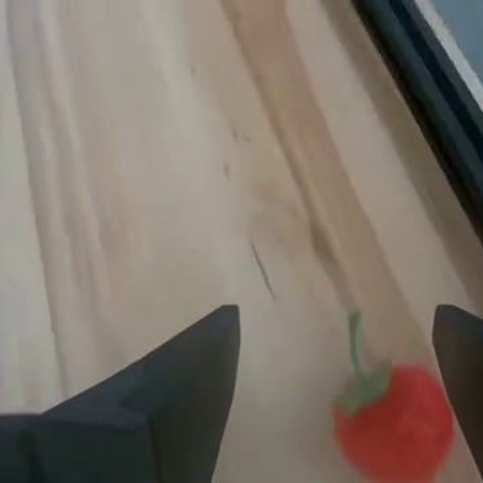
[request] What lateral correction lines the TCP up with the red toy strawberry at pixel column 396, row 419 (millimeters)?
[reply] Roughly 18 millimeters right.
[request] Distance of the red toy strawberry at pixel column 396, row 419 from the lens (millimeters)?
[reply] The camera is 131 millimeters from the red toy strawberry at pixel column 396, row 419.
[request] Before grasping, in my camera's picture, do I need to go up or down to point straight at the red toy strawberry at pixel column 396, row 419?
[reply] I'd say down.
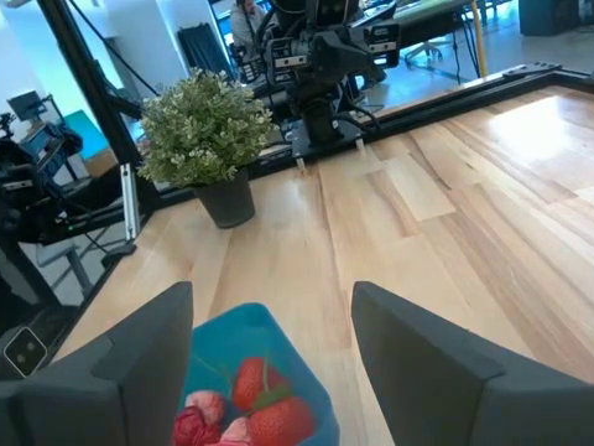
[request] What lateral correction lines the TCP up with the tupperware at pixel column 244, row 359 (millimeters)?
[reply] Roughly 8 millimeters left.
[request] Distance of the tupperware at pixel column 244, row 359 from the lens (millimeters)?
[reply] The camera is 291 millimeters from the tupperware at pixel column 244, row 359.
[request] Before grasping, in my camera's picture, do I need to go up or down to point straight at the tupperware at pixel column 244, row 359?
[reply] I'd say down.
